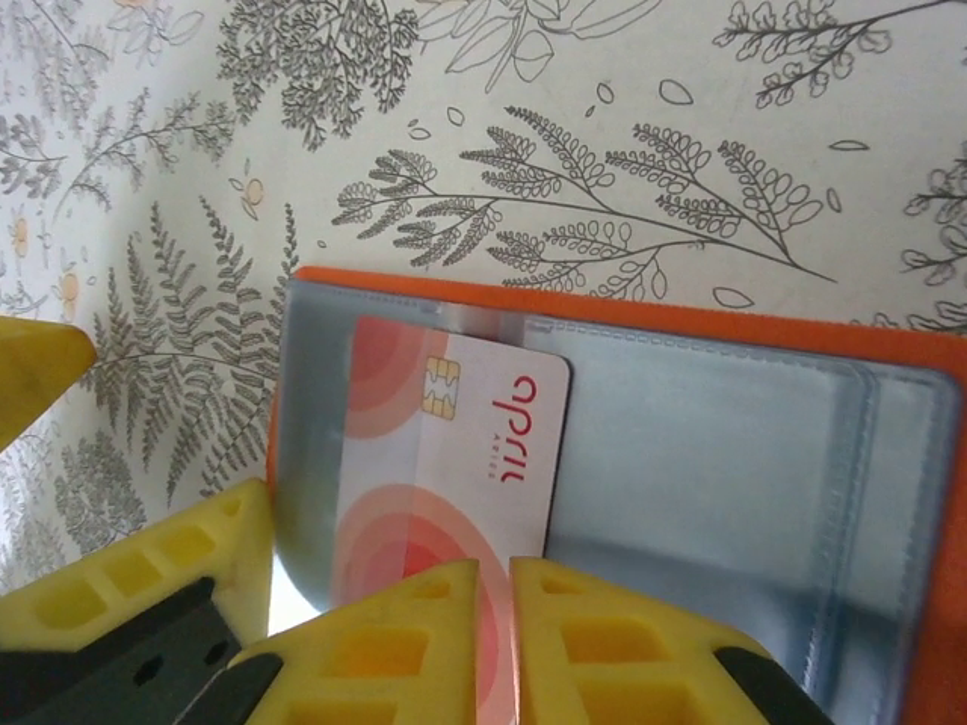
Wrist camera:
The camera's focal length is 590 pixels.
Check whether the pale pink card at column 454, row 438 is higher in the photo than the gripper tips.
Yes.
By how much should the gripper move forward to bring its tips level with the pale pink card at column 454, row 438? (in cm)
3.5 centimeters or so.
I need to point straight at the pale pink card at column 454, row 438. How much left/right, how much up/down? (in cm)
Move 0.8 centimeters to the left and 0.5 centimeters up to align with the pale pink card at column 454, row 438.
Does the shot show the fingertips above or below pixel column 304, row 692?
The fingertips appear above pixel column 304, row 692 in the shot.
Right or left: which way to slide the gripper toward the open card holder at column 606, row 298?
Going by the photo, right.
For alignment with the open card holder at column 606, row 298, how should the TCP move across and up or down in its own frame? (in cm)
The sideways and vertical offset from the gripper's axis to the open card holder at column 606, row 298 is 2.1 centimeters to the right and 3.6 centimeters up.
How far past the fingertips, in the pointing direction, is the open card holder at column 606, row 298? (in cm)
Close to 3.4 centimeters.
